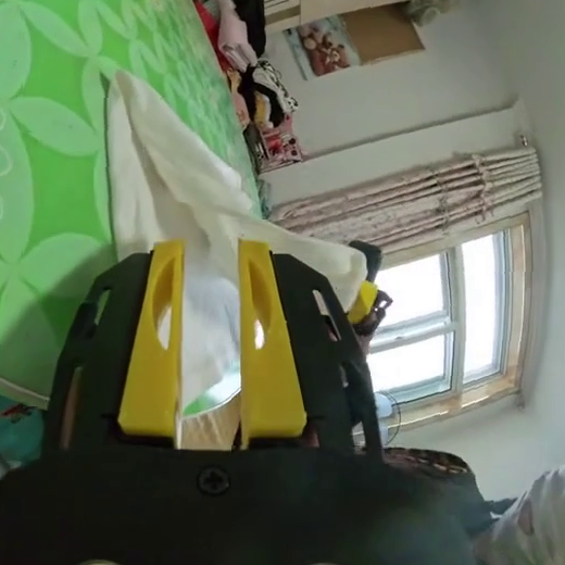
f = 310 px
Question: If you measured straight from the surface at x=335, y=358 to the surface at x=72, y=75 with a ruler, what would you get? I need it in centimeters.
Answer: The distance separating the surface at x=335, y=358 and the surface at x=72, y=75 is roughly 21.4 cm.

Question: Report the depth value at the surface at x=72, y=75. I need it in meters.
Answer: The surface at x=72, y=75 sits 0.132 m from the camera.

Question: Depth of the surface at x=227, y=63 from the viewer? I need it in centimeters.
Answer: Relative to the camera, the surface at x=227, y=63 sits at a depth of 152.1 cm.

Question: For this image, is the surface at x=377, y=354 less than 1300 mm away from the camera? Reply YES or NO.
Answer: NO

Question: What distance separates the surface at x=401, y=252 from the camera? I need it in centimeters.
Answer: The surface at x=401, y=252 is at a depth of 250.5 cm.

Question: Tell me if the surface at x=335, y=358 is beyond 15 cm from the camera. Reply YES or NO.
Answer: NO

